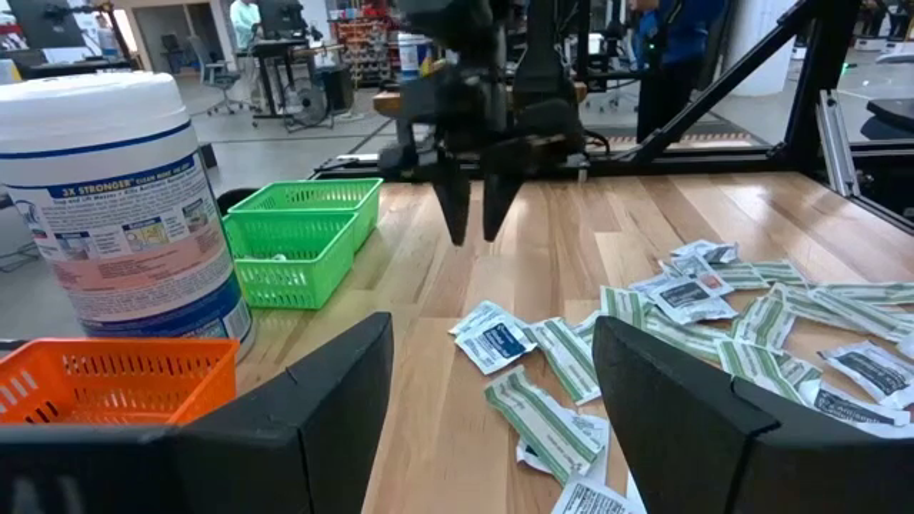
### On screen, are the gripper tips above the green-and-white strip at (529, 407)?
Yes.

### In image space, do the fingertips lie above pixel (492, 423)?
Yes.

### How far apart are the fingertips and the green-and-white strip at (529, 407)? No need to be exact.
Approximately 21 centimeters.

